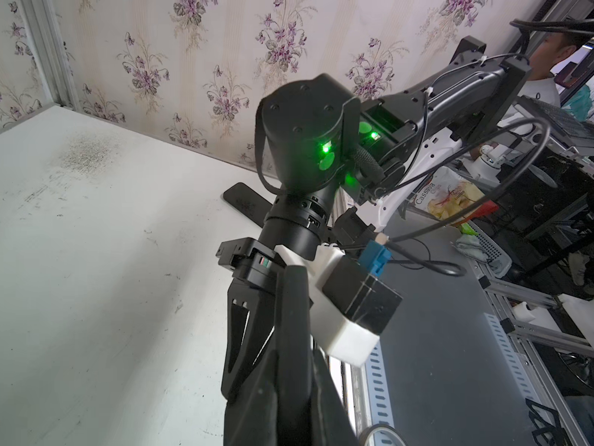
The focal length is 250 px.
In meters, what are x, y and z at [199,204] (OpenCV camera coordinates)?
(-0.224, -0.039, 0.571)

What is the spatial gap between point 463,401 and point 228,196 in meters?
0.624

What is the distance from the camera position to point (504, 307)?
2.271 ft

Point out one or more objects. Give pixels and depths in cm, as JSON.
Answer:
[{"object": "narrow black strip", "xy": [293, 309], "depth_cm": 8.2}]

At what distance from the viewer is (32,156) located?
1.662 ft

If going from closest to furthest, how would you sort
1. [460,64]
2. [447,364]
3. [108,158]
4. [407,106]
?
[407,106] → [460,64] → [447,364] → [108,158]

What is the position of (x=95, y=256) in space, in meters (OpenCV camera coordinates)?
(-0.342, 0.053, 0.423)

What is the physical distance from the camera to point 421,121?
10.18 inches

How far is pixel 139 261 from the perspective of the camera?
0.443m

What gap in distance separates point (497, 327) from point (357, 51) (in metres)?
0.722

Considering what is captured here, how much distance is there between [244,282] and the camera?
202 millimetres

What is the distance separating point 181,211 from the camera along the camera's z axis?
1.779ft

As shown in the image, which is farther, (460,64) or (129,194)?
(129,194)

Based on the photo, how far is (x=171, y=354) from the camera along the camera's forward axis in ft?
1.218

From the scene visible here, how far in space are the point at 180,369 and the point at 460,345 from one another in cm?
56.9

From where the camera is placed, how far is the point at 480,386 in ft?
1.676

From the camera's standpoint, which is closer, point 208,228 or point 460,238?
point 208,228

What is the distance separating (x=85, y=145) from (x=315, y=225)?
63.5 cm
